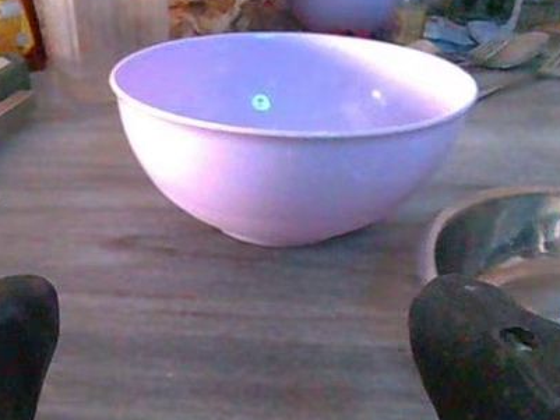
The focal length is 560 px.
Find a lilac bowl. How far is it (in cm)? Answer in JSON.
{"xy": [293, 136], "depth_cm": 16.5}
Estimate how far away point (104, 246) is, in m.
0.233
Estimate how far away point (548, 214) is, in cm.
20.8
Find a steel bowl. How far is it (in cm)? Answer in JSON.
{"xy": [546, 240], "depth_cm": 20.7}
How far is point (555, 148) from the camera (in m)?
0.320
